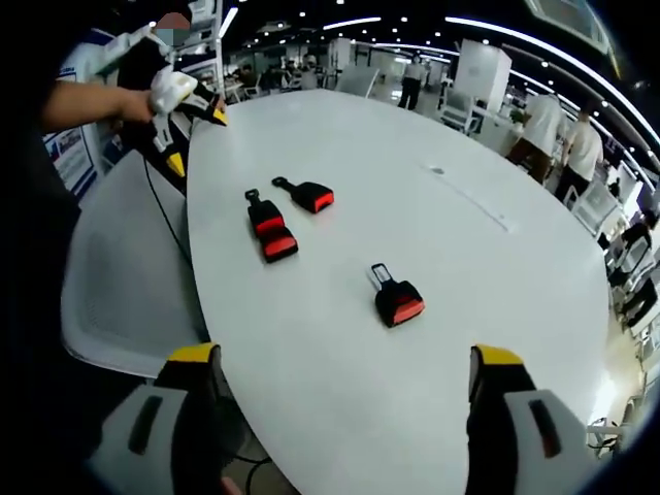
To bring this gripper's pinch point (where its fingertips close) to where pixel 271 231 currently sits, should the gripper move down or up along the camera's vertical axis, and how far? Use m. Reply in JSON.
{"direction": "up", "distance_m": 0.092}

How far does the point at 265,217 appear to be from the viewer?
320mm

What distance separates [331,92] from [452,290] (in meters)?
1.754

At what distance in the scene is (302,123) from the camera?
0.743 m

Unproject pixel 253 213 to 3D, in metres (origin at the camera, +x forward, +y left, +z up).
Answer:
(0.329, 0.134, 0.062)

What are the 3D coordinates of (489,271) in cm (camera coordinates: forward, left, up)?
(29.7, -25.2, -3.2)

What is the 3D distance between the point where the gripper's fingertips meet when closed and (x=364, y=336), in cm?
11.8

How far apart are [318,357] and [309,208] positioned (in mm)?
245

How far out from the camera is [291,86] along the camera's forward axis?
393.5 cm

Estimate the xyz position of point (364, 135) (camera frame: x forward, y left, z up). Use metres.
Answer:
(0.648, -0.092, 0.388)

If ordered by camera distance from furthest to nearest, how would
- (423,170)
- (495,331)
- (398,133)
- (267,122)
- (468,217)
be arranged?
(267,122) → (398,133) → (423,170) → (468,217) → (495,331)

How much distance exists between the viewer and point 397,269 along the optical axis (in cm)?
29.8

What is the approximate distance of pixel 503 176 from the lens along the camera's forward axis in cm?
55.8

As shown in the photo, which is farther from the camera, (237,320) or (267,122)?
(267,122)

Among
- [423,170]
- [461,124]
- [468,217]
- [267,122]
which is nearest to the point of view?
[468,217]

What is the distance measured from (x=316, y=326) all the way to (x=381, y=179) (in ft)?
1.136

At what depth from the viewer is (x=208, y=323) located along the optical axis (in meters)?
0.234

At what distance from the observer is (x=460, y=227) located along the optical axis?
0.364 metres

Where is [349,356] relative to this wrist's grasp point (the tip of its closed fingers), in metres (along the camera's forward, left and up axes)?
(0.095, -0.009, -0.052)

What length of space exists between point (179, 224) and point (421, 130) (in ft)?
2.969

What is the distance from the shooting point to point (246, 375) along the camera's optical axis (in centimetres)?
19.8

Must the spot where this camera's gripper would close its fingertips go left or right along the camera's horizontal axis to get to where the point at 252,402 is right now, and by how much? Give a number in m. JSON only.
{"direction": "left", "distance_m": 0.094}

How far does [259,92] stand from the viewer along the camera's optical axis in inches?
145.02

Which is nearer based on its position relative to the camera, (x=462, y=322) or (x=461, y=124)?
(x=462, y=322)

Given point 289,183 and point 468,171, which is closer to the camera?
point 289,183

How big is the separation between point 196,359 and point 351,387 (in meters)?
0.167

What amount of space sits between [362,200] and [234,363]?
0.340 m
